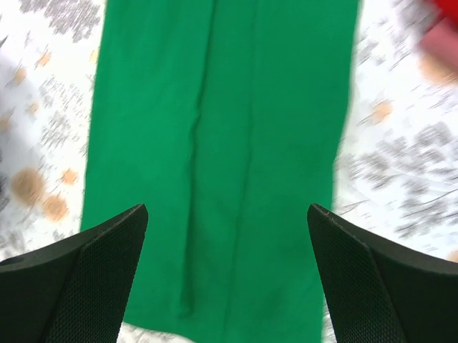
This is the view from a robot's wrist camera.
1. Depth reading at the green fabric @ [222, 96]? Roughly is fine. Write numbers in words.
Twenty-seven centimetres
